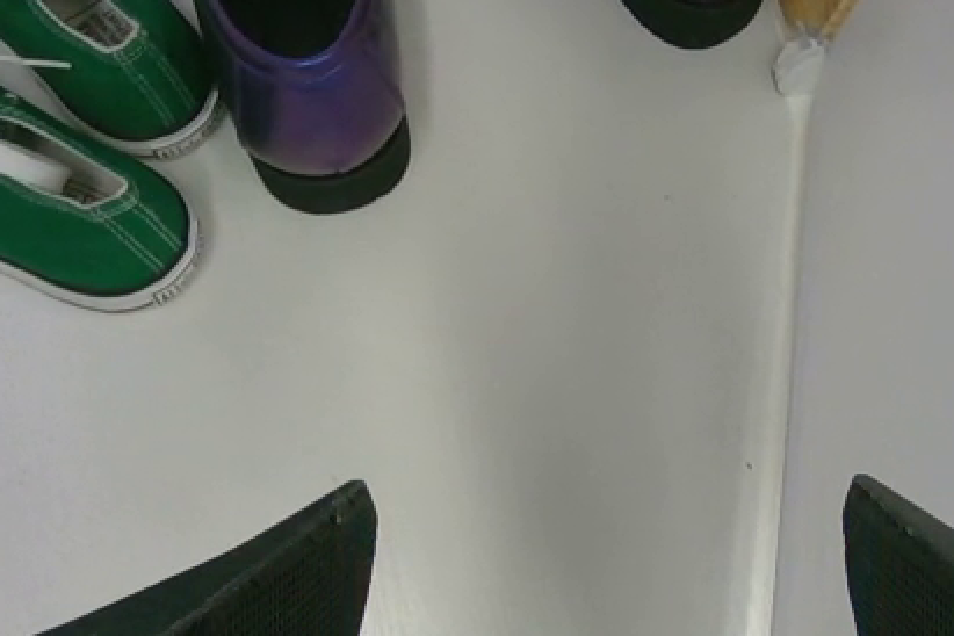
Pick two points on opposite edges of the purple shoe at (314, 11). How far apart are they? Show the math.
Physical span ≈ 7.0 cm
Opposite edges: (201, 23), (385, 4)
Span in the image = √((385 − 201)² + (23 − 4)²) = 185 px
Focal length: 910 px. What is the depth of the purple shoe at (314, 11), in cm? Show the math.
Distance from the camera = focal length × physical span ÷ span in the image = 910 × 7.0 ÷ 185 = 34.4 cm
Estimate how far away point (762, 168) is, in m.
0.463
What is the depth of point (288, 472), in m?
0.398
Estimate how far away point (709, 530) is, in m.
0.423
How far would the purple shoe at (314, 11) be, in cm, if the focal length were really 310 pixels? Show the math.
Distance from the camera = focal length × physical span ÷ span in the image = 310 × 7.0 ÷ 185 = 11.7 cm
